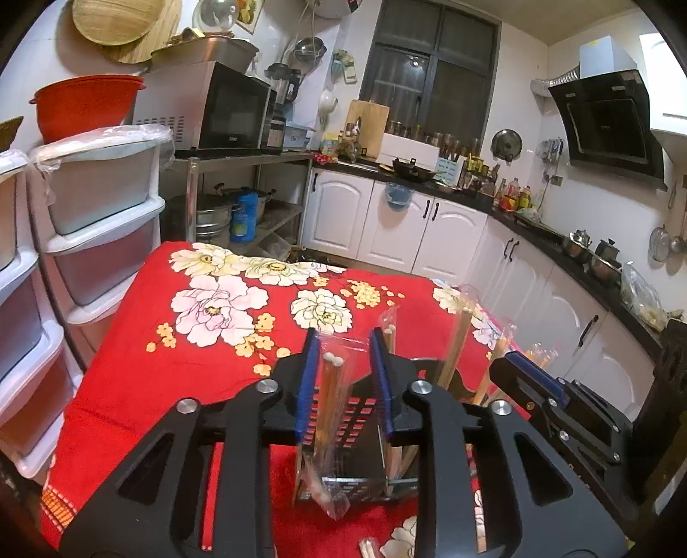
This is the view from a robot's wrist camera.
> How far is the holder located at (361, 434) from me, looking through this camera?
A: 0.5 feet
B: 0.7 feet
B
> Report the depth value at the surface at (545, 307).
A: 1.7 feet
B: 2.9 feet
B
> how far away is the surface at (361, 89) from the holder located at (361, 434)
A: 7.7 feet
B: 22.0 feet
C: 4.6 feet
D: 13.0 feet
A
> From the camera's point of view, is the surface at (148, 136) more than 2 feet away?
A: Yes
B: No
B
